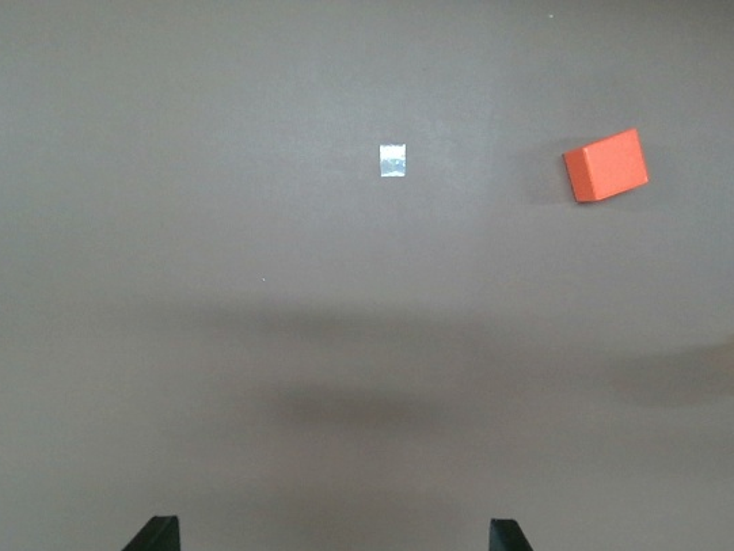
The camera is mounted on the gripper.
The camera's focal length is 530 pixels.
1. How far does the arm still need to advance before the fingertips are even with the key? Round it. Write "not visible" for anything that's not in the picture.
not visible
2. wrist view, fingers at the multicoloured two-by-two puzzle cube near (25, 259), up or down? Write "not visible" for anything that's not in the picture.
not visible
